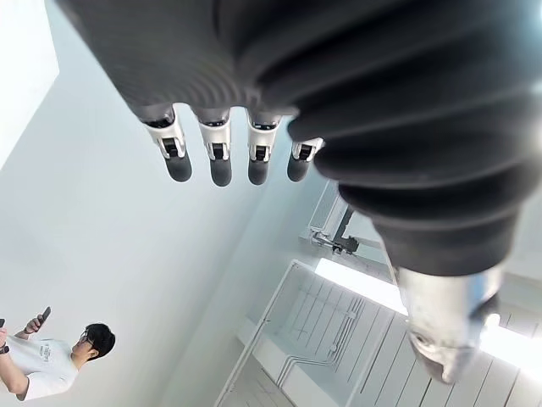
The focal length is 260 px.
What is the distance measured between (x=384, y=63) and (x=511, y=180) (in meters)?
0.042

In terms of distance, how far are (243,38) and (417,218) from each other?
0.191 ft

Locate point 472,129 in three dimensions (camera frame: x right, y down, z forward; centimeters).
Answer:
(3.9, -1.6, 5.2)

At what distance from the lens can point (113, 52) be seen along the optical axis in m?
0.069

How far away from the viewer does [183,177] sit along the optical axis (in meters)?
0.176

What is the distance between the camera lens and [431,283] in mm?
82

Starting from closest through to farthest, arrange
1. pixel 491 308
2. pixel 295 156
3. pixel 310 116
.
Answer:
pixel 310 116, pixel 491 308, pixel 295 156

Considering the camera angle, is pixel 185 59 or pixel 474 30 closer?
pixel 474 30

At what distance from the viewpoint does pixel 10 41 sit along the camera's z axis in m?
0.496

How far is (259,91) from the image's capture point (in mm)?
70

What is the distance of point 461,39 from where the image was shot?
0.045 meters

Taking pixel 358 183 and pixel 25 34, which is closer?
pixel 358 183

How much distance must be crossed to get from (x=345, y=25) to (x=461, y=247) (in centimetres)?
6.1

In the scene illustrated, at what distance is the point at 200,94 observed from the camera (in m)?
0.080

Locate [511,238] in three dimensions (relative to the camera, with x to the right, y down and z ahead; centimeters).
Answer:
(6.4, 0.8, 7.1)

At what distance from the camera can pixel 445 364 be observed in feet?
0.401

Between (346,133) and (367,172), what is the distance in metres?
0.011

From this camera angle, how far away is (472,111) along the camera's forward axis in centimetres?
5.1

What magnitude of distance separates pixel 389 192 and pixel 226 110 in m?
0.085

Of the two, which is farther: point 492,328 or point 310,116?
point 492,328

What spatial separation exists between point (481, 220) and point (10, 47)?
82.1 centimetres

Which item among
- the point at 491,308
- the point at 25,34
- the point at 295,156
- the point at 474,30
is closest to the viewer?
the point at 474,30

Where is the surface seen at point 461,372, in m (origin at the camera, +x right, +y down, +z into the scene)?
(0.088, 0.078, 0.123)
